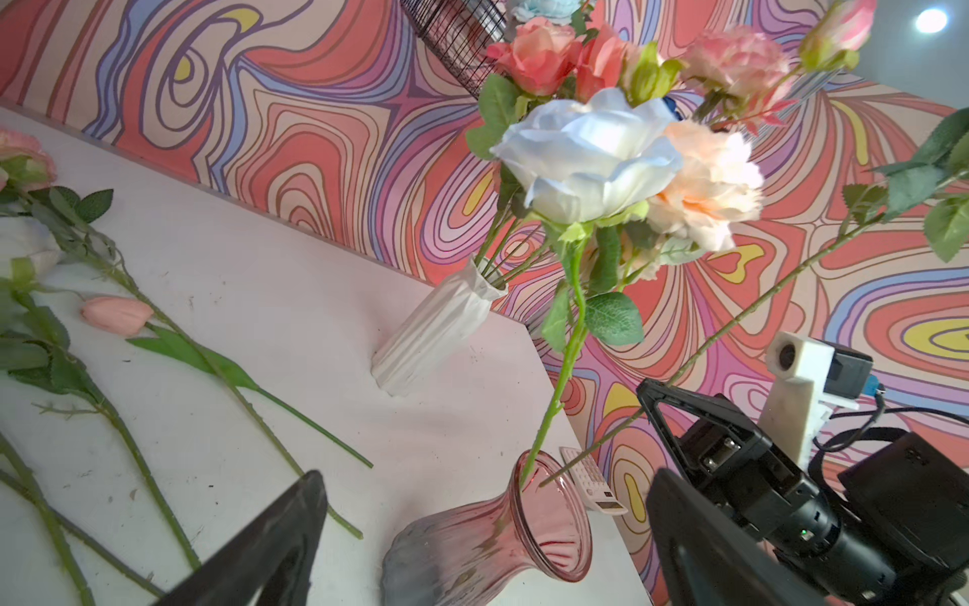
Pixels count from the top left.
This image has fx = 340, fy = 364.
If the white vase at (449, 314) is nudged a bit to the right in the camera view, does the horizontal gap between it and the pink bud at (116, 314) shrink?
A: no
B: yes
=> A: no
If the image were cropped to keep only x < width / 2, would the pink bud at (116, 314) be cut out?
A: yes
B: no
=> B: no
